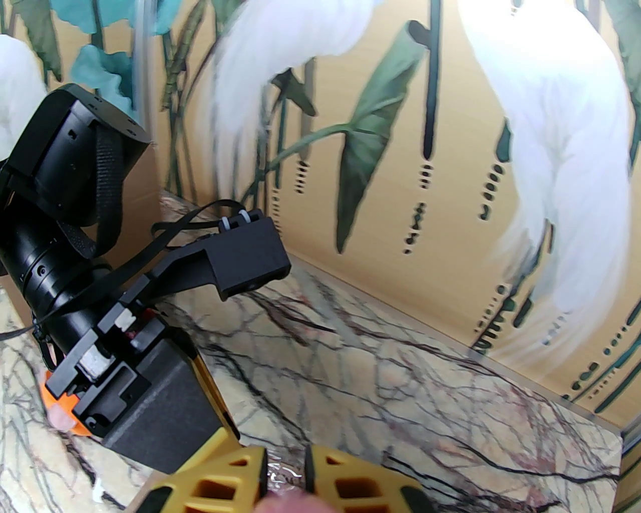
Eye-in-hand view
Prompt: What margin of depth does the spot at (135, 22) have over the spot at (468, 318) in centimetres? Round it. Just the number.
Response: 10

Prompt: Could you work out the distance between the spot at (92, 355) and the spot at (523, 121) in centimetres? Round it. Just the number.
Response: 42

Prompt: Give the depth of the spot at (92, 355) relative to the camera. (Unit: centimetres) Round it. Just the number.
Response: 12

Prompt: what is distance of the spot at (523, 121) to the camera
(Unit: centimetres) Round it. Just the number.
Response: 27

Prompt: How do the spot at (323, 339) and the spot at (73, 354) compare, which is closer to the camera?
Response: spot at (73, 354)

